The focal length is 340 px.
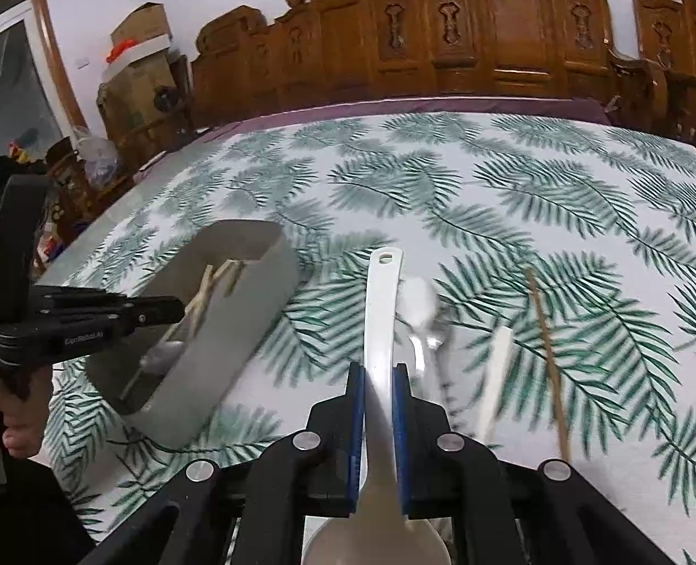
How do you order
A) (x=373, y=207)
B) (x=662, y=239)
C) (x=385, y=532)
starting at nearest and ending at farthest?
1. (x=385, y=532)
2. (x=662, y=239)
3. (x=373, y=207)

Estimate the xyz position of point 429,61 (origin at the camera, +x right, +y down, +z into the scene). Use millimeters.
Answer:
(285, -833, 1070)

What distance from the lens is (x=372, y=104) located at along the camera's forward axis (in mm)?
1188

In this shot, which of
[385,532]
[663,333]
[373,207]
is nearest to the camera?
[385,532]

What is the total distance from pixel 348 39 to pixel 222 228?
1265mm

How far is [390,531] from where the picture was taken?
103 millimetres

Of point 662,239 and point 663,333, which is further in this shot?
point 662,239

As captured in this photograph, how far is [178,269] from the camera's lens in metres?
0.321

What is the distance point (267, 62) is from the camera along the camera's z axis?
139.8 cm

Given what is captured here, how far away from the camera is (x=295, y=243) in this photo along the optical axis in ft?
1.212

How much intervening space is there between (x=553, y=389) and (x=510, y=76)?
1.186m

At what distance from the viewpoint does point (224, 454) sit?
20.5cm

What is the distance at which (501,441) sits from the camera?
0.168 meters

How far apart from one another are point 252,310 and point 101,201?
1795mm

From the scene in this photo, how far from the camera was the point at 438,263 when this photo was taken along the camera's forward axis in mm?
290

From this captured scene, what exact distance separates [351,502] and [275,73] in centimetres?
174.7

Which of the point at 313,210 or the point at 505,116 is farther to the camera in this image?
the point at 505,116

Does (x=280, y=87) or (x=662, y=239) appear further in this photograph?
(x=280, y=87)

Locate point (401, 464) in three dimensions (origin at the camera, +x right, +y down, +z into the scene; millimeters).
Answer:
(12, 45, 76)

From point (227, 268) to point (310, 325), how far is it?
0.481 feet

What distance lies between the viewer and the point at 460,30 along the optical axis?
3.125ft

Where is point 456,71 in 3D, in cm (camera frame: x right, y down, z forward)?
(37.8, -77.6, 103.8)

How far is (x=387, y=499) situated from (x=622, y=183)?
43.3 cm
